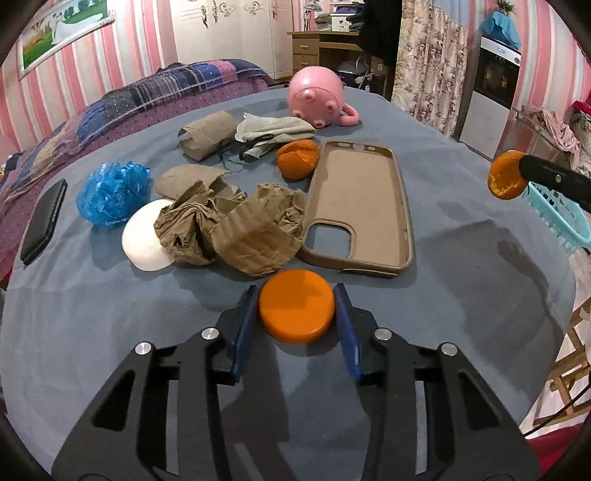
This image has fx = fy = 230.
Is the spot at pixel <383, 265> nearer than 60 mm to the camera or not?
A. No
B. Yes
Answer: A
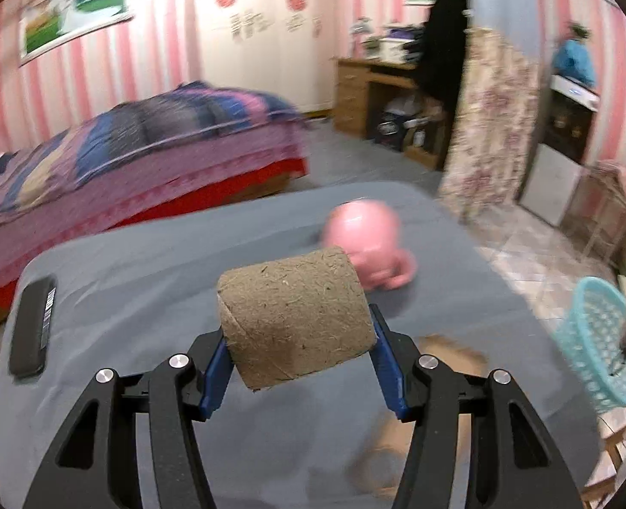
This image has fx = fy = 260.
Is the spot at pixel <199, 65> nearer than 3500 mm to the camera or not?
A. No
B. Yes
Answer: B
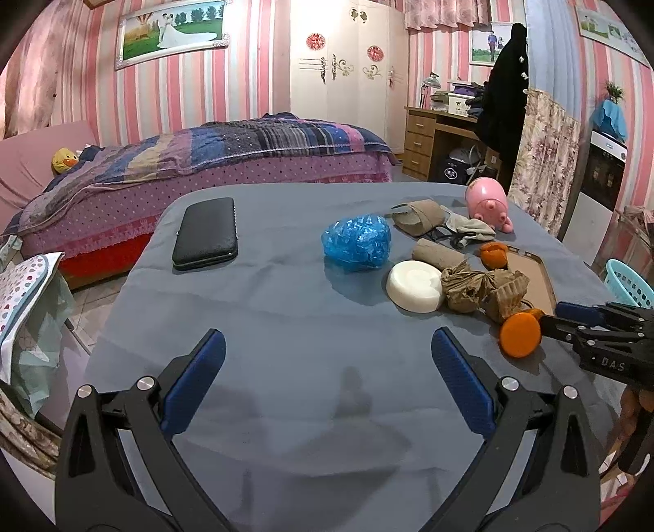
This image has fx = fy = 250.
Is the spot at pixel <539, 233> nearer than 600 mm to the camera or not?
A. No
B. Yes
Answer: B
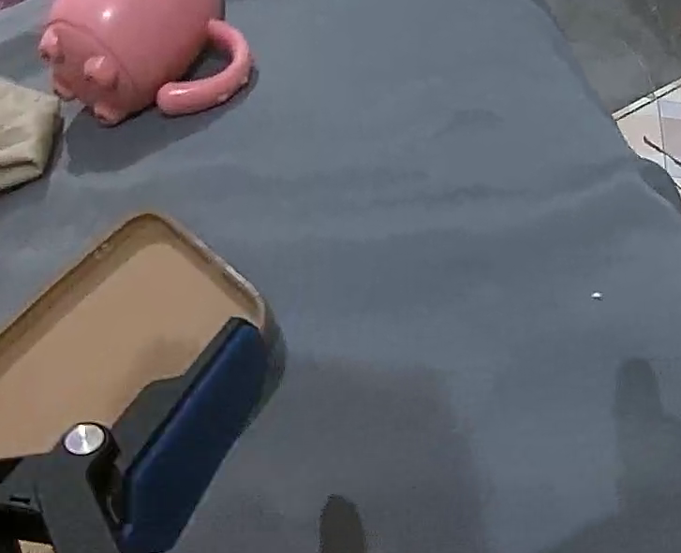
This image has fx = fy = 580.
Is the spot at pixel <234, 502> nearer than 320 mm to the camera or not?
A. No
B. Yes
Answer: B
